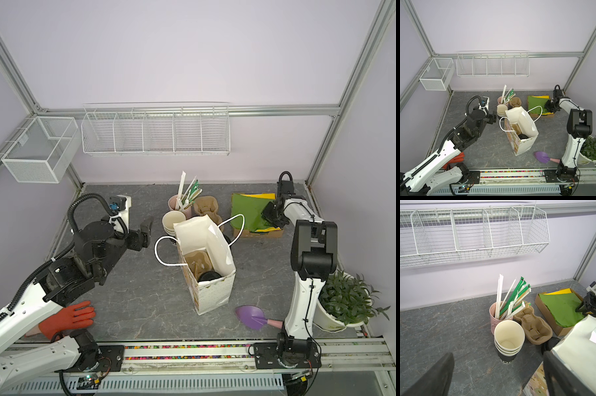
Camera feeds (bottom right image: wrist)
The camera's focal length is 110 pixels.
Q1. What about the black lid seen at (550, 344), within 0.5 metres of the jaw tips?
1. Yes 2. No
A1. 1

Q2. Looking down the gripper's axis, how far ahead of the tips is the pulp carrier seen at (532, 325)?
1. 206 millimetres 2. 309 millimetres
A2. 2

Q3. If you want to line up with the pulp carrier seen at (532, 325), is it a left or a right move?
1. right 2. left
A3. 1

